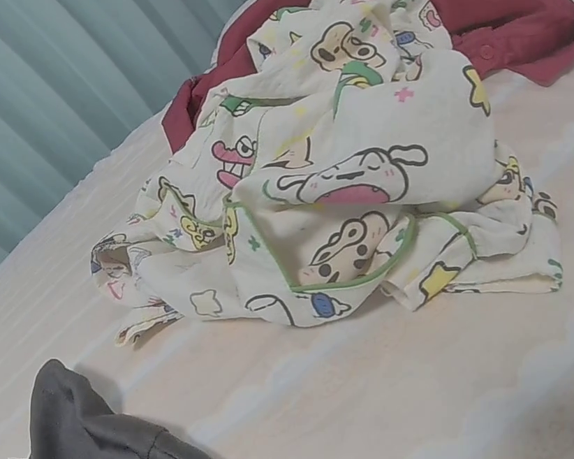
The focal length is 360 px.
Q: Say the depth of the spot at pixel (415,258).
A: About 6.4 in
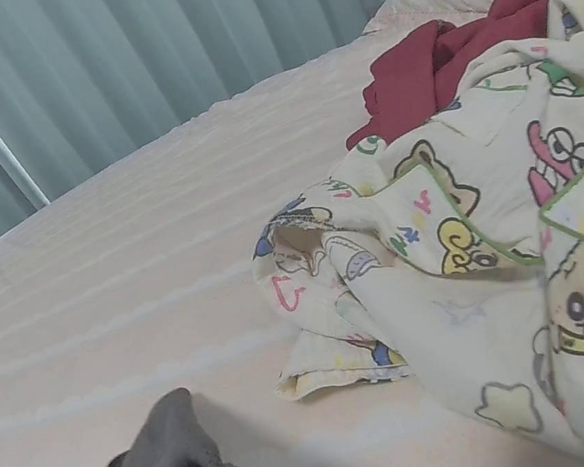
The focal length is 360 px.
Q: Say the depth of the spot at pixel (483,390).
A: About 4.2 in
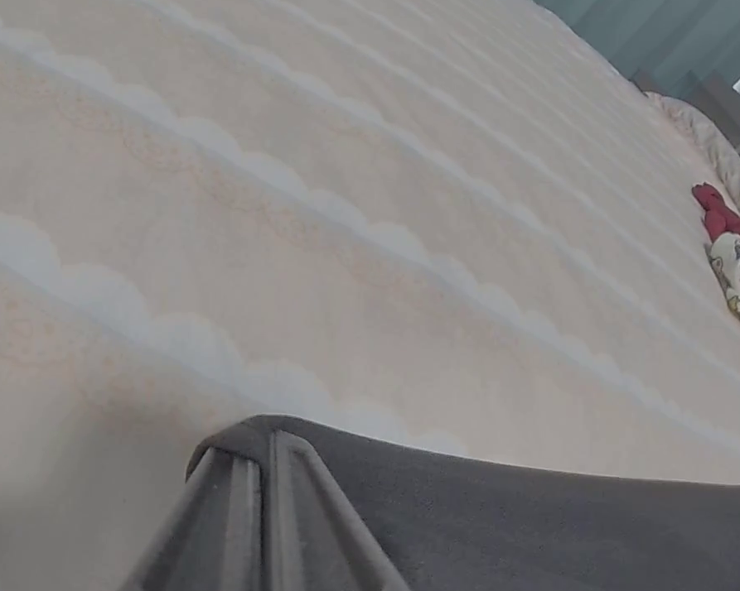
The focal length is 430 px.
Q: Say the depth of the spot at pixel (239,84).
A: About 6.8 in
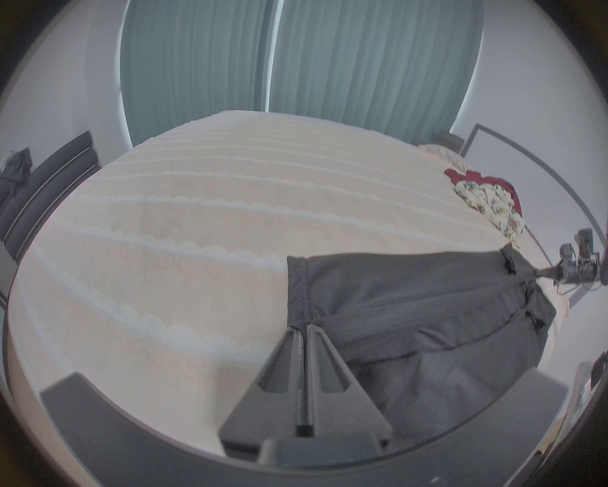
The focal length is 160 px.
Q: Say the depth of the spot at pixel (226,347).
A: About 3.7 in
